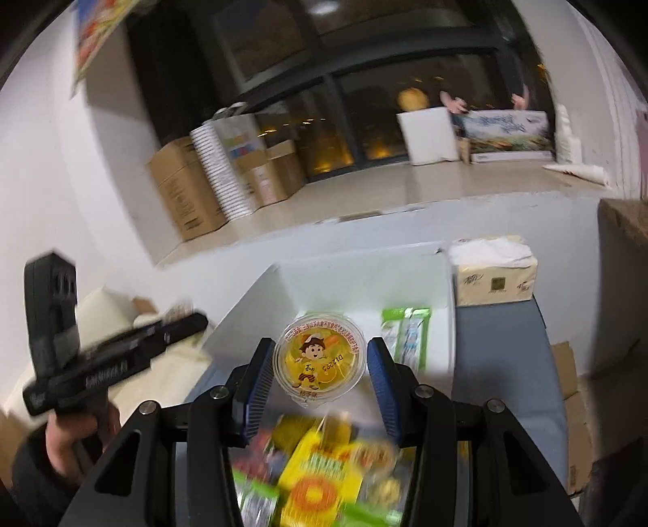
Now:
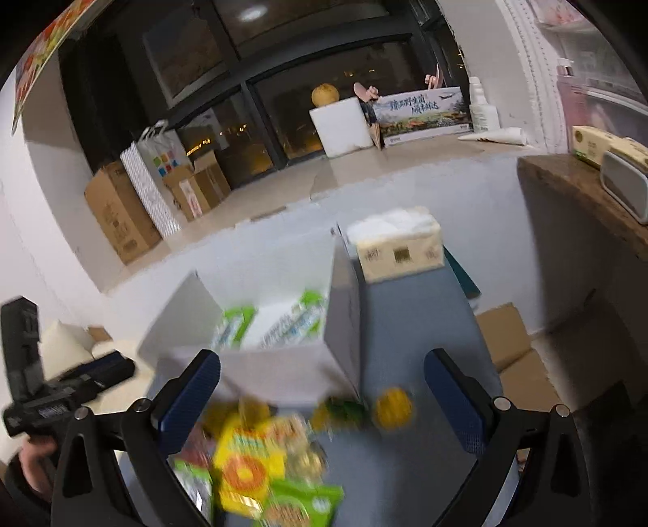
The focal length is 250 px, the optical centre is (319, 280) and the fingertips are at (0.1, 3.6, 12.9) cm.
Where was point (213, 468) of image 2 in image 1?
[278, 485]
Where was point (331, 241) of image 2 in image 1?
[440, 260]
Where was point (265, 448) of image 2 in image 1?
[342, 470]
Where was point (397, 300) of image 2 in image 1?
[487, 329]
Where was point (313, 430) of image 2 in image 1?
[402, 458]
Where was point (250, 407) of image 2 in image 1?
[332, 426]
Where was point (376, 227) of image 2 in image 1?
[479, 251]
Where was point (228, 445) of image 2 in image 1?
[301, 464]
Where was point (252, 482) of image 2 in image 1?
[321, 503]
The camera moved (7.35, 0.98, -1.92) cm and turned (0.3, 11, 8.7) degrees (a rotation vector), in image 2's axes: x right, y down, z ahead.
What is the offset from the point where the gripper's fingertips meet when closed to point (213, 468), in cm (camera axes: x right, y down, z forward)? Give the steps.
In image 1: (278, 485)
Lens distortion: too large to triangulate
Depth ≈ 20.6 cm
Right of the camera ≈ -12.1 cm
Down from the camera ≈ 21.6 cm
From the fingertips = (right, down, depth) − fingertips = (-12.1, 21.6, 20.6) − (0.1, 3.6, 12.9) = (-12.2, 18.0, 7.7) cm
Would the fingertips close on that exact spot? no
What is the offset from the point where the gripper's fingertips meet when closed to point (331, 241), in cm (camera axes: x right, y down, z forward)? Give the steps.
In image 1: (440, 260)
Lens distortion: too large to triangulate
Depth ≈ 36.3 cm
Right of the camera = (x − centre x) × depth ÷ focal length = (331 − 319) × 36.3 ÷ 250 = 1.7 cm
Down from the camera = (y − centre y) × depth ÷ focal length = (241 − 280) × 36.3 ÷ 250 = -5.7 cm
From the fingertips = (right, down, depth) − fingertips = (1.7, -5.7, 36.3) − (0.1, 3.6, 12.9) = (1.6, -9.3, 23.4) cm
Would the fingertips close on that exact spot? no
